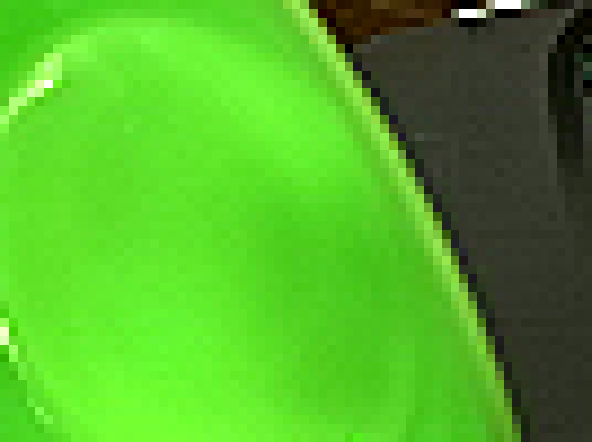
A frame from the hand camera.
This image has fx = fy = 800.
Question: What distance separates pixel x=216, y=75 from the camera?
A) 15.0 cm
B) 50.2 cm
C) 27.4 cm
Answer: A

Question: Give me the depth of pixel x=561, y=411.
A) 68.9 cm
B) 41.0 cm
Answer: B

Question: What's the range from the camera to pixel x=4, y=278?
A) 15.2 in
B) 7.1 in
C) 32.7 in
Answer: B

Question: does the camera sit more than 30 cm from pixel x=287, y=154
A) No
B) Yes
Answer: A

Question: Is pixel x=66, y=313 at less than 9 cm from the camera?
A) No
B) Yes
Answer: A

